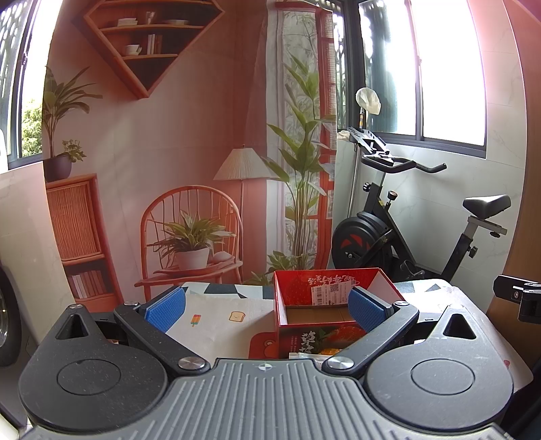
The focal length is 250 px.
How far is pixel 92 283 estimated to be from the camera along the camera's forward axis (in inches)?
28.40

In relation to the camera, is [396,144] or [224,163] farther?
[396,144]

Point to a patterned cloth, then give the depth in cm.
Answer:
(220, 311), 63.9 cm

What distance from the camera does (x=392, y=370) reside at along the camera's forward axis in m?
0.05

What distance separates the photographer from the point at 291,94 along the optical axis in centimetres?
86.6

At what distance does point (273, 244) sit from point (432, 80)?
1.27 metres

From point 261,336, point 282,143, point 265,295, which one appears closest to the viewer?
point 261,336

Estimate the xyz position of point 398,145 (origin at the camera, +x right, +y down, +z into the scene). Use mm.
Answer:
(734, -460, 1225)

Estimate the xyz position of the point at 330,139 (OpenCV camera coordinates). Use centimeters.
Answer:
(27.0, -37.4, 100.8)

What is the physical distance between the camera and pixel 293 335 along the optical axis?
424mm

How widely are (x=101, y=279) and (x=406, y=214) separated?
4.875ft

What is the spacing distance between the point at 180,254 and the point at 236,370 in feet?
2.82

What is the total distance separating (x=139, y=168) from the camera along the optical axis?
2.313 ft

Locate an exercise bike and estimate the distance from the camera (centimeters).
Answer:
(386, 222), 114.1 centimeters

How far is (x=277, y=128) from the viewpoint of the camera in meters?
0.89

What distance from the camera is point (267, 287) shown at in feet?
2.48

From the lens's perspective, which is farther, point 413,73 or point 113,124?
point 413,73

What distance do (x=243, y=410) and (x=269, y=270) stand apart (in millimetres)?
1033

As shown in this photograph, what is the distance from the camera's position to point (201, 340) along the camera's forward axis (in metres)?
0.53

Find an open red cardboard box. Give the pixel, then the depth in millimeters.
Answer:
[304, 294], 626 millimeters
